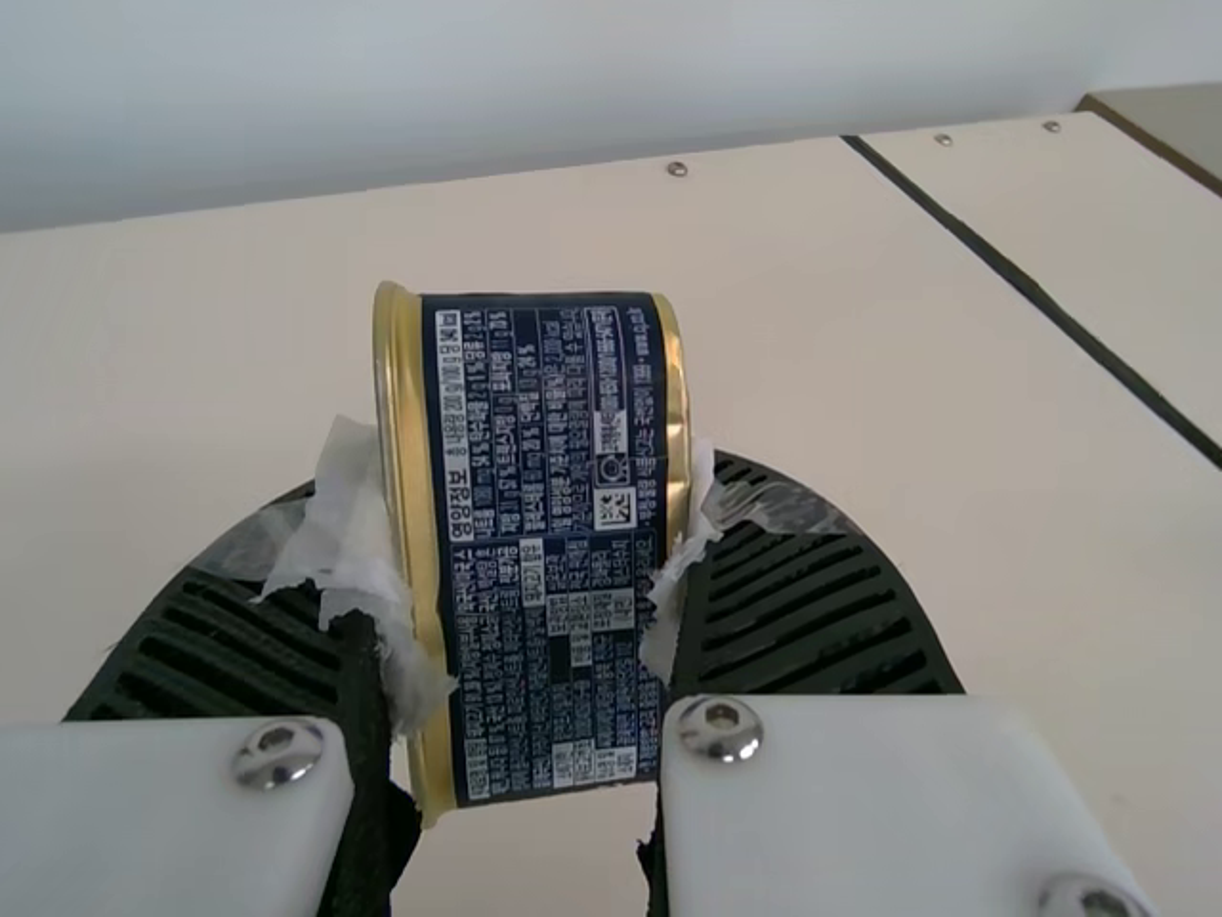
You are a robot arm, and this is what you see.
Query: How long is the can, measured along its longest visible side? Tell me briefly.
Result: Maybe 8 cm.
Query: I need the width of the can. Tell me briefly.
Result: Probably around 4 cm.
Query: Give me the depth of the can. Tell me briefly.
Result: Approximately 11 cm.
